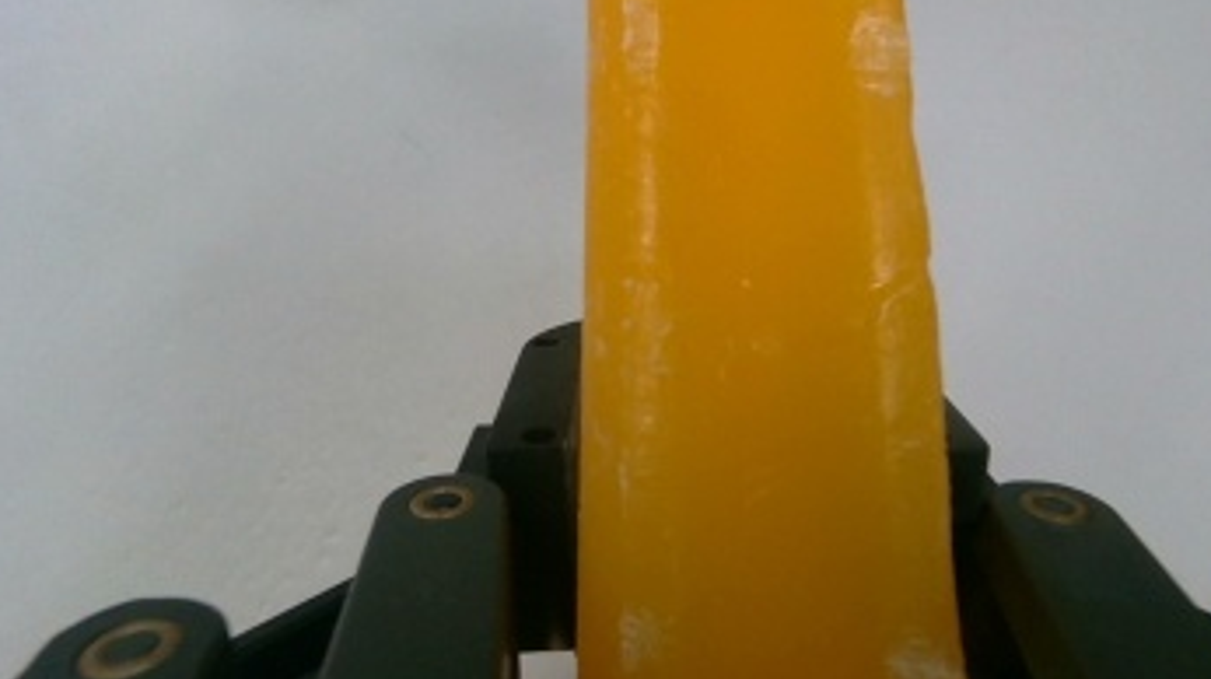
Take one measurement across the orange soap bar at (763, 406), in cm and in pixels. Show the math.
Physical size ~ 3.5 cm
Edges: (582, 406), (939, 406)
Size in pixels = 939 - 582 = 357 px
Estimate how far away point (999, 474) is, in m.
0.174
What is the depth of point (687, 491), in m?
0.071
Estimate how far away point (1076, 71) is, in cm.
19.8
